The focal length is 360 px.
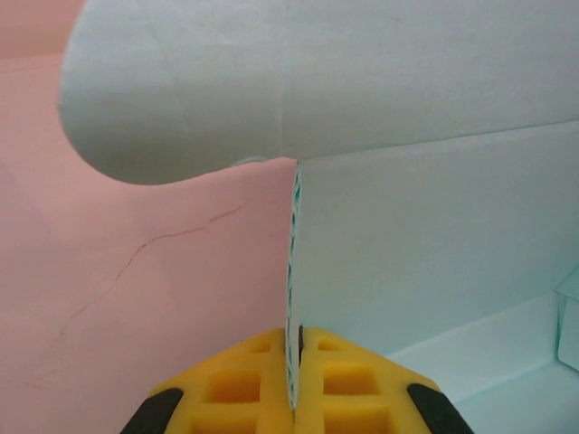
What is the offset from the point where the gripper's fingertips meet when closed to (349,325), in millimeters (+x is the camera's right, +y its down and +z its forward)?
(18, 1, 24)

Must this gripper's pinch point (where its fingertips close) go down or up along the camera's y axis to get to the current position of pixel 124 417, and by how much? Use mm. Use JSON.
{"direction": "down", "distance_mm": 55}

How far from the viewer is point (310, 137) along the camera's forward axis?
71mm

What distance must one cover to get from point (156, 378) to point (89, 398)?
30mm

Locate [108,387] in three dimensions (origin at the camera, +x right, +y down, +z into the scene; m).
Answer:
(-0.086, 0.081, 0.166)

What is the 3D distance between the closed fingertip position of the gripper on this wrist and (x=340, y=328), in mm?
26

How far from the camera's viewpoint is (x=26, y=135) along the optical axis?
11.34 inches

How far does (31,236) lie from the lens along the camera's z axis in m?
0.222

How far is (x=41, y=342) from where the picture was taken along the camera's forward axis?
179 mm

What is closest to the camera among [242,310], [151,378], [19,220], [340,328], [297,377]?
[297,377]

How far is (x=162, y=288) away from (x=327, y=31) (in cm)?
17.7

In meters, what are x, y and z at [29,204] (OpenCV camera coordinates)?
(-0.177, -0.008, 0.239)

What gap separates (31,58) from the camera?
0.372 metres

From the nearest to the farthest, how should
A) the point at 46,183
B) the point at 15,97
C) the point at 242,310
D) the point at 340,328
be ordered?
the point at 340,328, the point at 242,310, the point at 46,183, the point at 15,97

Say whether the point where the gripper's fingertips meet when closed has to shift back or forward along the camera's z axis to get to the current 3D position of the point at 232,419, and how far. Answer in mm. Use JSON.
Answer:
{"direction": "back", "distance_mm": 35}

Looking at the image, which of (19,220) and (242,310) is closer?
(242,310)

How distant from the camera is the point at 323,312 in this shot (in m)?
0.105

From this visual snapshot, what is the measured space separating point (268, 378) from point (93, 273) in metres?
0.177

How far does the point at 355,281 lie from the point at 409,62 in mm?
61

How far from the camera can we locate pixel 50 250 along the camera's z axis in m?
0.216

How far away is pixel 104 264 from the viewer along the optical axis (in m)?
0.210

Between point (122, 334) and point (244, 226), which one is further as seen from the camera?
point (244, 226)

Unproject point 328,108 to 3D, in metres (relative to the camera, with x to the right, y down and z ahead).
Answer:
(0.007, -0.021, 0.069)

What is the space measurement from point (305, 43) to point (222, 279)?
6.54 inches

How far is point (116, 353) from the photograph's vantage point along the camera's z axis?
17.7 cm
